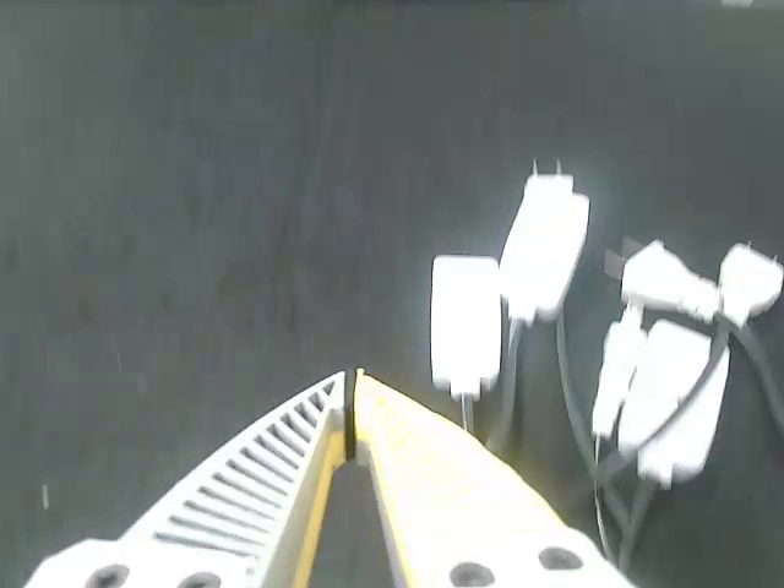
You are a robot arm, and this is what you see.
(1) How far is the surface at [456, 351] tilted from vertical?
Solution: Approximately 79°
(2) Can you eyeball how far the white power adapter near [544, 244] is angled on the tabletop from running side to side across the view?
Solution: Approximately 70°
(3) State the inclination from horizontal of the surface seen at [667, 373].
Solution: Approximately 10°
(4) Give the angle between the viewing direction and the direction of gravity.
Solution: Approximately 32°
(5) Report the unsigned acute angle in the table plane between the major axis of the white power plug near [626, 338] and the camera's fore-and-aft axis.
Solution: Approximately 29°
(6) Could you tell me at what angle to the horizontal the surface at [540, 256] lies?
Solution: Approximately 10°
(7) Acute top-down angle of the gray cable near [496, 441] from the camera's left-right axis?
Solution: Approximately 74°
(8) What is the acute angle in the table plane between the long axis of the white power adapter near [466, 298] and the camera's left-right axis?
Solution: Approximately 84°
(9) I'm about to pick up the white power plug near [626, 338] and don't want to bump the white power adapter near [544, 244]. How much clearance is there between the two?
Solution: Approximately 1 inch
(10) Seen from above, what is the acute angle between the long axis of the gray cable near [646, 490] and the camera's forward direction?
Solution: Approximately 32°
